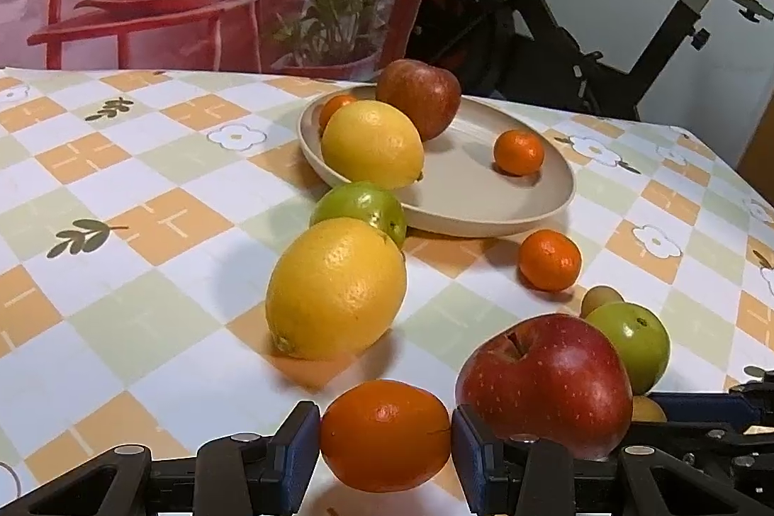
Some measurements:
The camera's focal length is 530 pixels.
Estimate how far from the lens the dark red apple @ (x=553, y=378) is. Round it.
17 cm
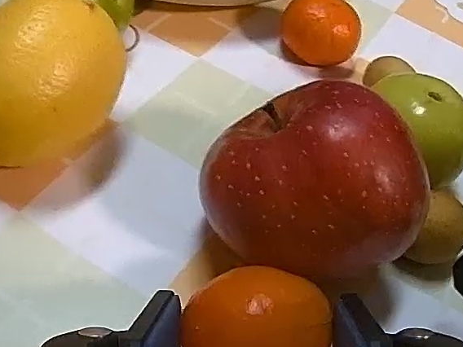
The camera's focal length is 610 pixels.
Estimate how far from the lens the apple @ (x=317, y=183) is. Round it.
16 cm
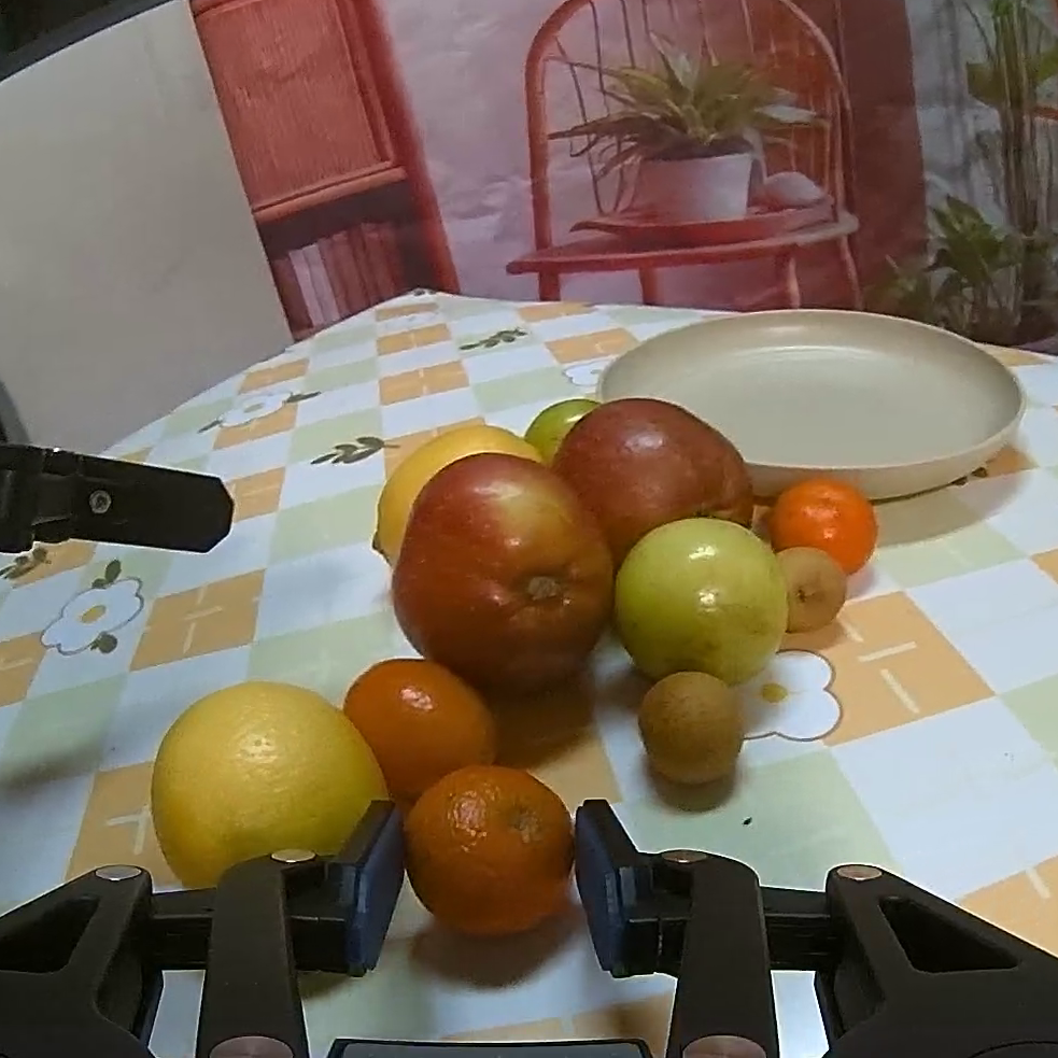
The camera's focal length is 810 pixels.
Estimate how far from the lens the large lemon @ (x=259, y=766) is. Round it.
16 cm
